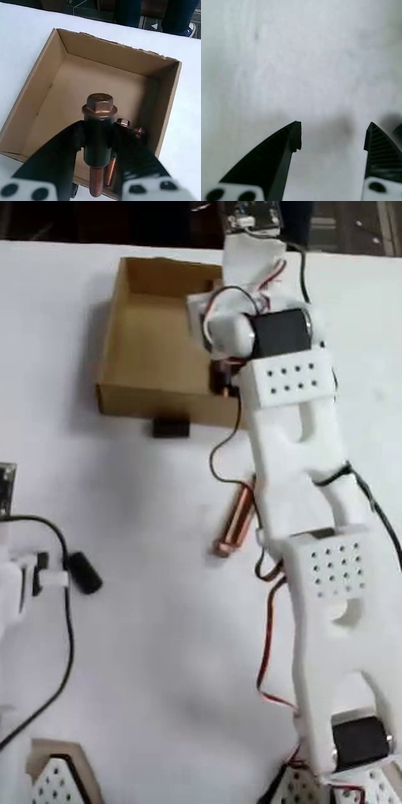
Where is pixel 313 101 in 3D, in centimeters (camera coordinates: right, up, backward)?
(0.9, -0.1, -14.8)

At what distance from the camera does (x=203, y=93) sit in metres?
0.168

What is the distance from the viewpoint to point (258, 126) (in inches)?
6.00

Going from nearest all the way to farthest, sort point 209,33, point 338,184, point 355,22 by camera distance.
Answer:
1. point 338,184
2. point 355,22
3. point 209,33

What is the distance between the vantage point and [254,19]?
17.4cm

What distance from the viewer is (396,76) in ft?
0.461

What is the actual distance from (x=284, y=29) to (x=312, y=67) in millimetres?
45

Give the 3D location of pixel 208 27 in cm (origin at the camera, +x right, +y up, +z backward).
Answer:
(-8.6, 6.9, -18.2)

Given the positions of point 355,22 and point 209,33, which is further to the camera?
point 209,33

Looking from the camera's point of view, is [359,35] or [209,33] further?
[209,33]

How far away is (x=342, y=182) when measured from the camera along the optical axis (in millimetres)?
133

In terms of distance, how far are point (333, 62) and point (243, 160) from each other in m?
0.099

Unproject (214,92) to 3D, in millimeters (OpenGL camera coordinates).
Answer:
(-75, 7, -166)

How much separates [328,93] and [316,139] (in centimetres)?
3.6

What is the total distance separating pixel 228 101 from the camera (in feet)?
0.532

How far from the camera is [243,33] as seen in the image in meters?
0.173

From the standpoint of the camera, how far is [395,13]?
15.1 cm

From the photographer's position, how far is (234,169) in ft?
0.294

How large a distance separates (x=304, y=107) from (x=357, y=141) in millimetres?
47

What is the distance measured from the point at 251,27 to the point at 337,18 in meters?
0.076

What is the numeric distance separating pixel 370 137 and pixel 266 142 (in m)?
0.060

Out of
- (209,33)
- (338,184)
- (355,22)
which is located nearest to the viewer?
(338,184)
